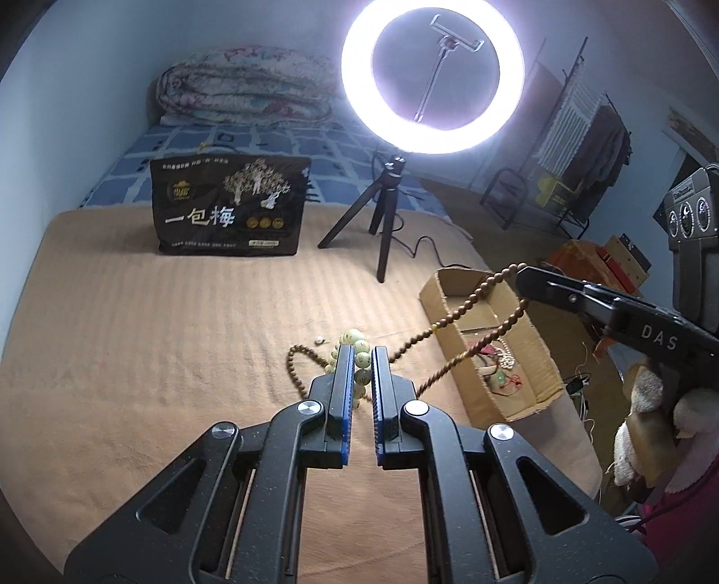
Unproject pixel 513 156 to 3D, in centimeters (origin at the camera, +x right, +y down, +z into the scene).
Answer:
(119.6, -98.8, 175.5)

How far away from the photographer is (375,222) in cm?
52.8

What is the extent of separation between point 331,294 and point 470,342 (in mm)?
235

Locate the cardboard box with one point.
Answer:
[449,287]

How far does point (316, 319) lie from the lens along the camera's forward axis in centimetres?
37.0

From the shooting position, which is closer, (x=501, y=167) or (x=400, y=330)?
(x=400, y=330)

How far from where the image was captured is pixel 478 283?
1.589 feet

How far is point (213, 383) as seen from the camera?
0.26m

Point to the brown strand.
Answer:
(290, 366)

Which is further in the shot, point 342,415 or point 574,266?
point 574,266

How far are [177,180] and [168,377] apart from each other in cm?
25.7

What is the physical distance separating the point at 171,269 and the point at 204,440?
36.9 cm

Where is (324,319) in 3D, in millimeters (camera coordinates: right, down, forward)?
(-48, 49, 374)

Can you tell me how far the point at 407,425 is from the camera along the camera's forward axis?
76mm

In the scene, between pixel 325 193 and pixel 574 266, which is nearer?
pixel 325 193

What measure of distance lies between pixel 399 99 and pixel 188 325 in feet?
1.30

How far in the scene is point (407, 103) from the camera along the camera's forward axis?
31.0cm

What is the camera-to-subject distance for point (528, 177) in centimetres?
165.6

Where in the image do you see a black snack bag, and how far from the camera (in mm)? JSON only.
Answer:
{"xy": [229, 207], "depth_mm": 362}

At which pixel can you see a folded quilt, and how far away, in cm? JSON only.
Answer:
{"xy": [247, 90], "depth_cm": 76.1}

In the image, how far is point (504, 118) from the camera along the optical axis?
0.32 metres

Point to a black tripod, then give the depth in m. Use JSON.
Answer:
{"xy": [386, 223], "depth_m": 0.430}
